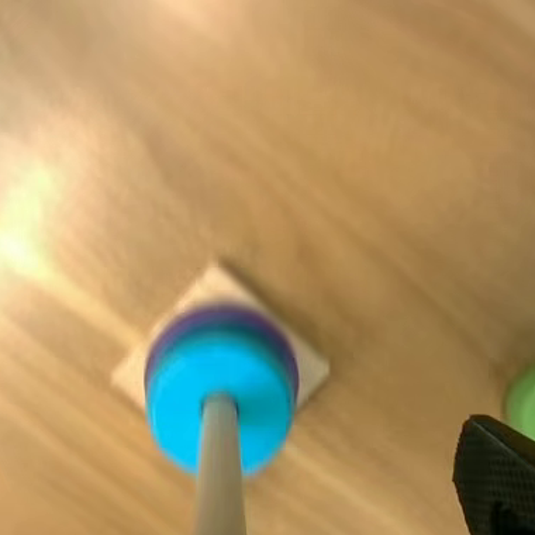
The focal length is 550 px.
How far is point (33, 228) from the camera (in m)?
0.304
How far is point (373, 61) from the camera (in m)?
0.297
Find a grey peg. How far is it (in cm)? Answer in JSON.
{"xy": [218, 500], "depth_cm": 14.7}
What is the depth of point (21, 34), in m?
0.298
